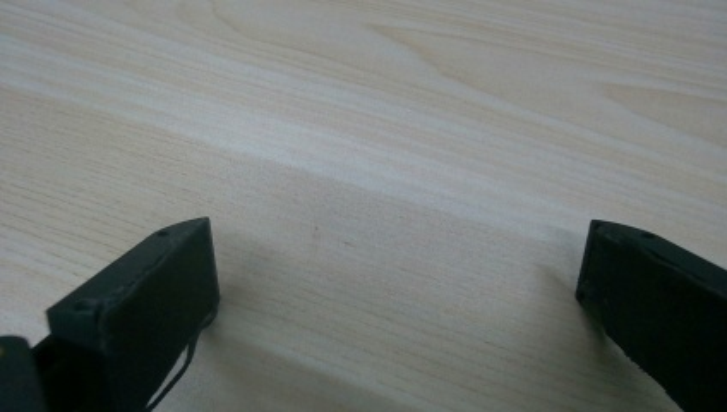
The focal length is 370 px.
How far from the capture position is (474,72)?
13.2 centimetres

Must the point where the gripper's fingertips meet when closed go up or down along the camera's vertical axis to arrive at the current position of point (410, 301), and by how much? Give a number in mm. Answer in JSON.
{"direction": "down", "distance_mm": 18}

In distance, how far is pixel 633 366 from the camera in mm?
89

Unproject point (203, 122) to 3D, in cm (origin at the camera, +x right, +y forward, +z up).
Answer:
(-5.3, 12.3, 2.7)

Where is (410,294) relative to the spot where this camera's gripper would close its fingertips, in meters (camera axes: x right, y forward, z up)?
(0.004, -0.016, -0.016)

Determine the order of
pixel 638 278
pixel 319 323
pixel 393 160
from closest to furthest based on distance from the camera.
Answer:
1. pixel 638 278
2. pixel 319 323
3. pixel 393 160

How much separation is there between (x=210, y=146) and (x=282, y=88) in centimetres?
3.2

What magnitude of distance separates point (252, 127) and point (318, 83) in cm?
2.8

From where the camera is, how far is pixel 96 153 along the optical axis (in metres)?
0.12

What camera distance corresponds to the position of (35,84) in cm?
13.1

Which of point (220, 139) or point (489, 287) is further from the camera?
point (220, 139)

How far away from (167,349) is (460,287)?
2.68 inches

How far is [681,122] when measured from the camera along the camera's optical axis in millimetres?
121

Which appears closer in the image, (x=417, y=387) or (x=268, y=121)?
(x=417, y=387)

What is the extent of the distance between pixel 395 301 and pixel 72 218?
95 mm

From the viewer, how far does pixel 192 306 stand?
0.239 feet

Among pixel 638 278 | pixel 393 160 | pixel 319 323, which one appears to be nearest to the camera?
pixel 638 278

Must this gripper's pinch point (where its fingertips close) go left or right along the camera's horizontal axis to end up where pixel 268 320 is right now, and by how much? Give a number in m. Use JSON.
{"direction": "left", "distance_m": 0.033}

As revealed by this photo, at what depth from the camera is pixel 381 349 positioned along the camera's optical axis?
0.09 meters

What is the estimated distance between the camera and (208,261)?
7.8 cm

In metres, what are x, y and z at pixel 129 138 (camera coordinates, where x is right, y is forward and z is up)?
(-0.076, 0.120, 0.022)

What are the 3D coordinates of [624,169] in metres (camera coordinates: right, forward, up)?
(0.080, 0.114, 0.011)

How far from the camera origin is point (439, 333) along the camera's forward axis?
0.302ft

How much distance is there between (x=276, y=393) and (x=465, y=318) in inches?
1.93

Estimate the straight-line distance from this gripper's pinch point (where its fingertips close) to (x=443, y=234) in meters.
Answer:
0.02

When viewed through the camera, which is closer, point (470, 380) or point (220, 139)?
point (470, 380)

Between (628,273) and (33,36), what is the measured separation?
0.676 ft
